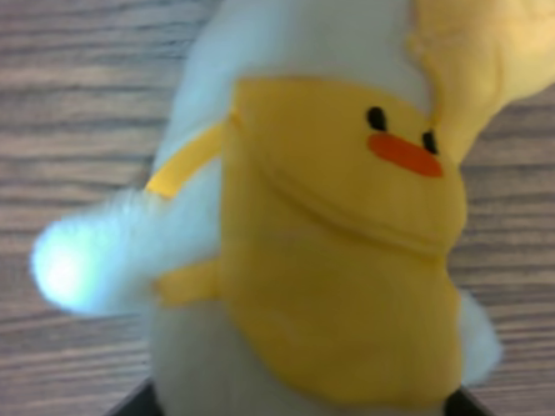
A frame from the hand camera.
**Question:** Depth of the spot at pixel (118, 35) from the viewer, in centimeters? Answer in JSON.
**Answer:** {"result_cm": 10}

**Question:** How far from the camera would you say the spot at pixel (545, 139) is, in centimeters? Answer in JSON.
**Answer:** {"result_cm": 10}

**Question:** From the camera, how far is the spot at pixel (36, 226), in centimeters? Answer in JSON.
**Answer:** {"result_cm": 12}

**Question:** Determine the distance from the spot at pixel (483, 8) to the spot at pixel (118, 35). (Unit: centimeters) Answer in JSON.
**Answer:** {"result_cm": 8}

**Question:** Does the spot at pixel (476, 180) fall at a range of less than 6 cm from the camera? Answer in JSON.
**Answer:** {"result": false}

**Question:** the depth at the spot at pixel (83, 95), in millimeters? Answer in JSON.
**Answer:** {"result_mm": 101}

